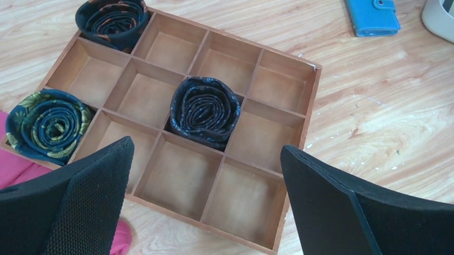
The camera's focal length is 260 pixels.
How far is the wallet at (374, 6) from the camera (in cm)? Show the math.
True size ≈ 8.0 cm
Edge pixels: (350, 15), (392, 1)
Size in the image = √((392 - 350)² + (15 - 1)²) = 44 px
Distance = focal length · true size / size in the image = 260 · 8.0 / 44 = 47.3 cm
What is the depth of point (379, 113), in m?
0.393
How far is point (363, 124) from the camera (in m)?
0.386
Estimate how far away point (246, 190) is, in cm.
34.1
